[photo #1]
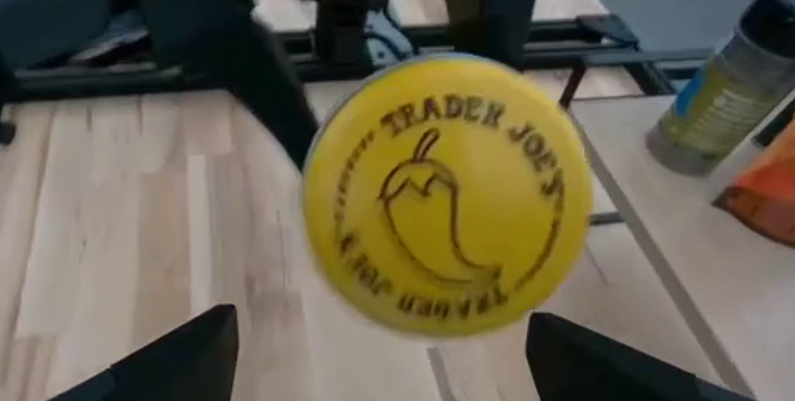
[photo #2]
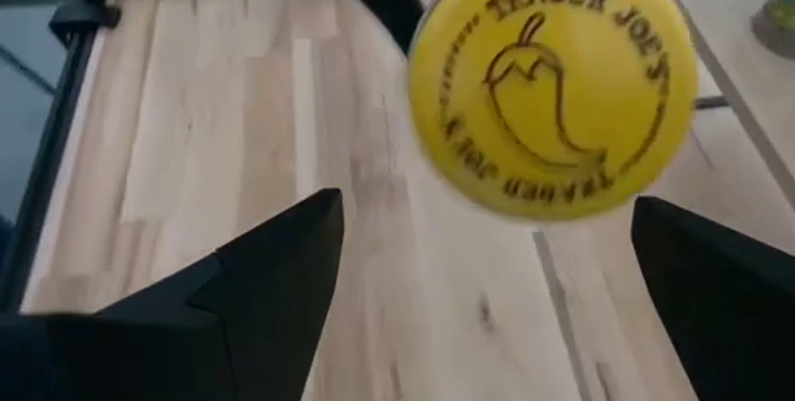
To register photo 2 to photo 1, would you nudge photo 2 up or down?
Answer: Down.
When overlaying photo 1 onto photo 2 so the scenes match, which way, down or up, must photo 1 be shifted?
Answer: Up.
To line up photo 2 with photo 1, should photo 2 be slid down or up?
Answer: Down.
